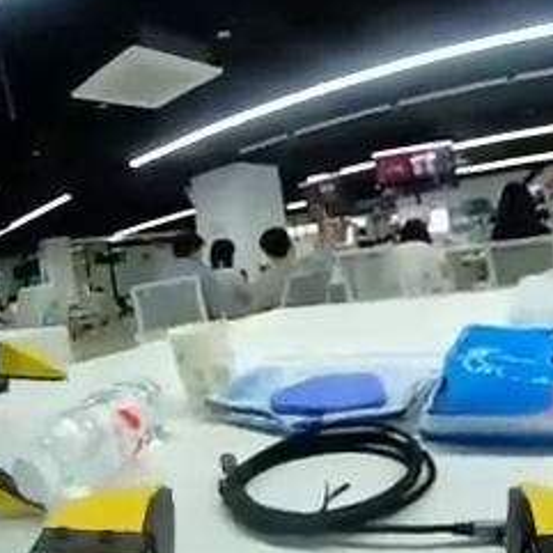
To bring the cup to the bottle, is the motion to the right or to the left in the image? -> Left
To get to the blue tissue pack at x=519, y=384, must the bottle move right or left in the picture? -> Right
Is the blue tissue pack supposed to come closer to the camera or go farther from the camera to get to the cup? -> Farther
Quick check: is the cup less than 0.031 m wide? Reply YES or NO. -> NO
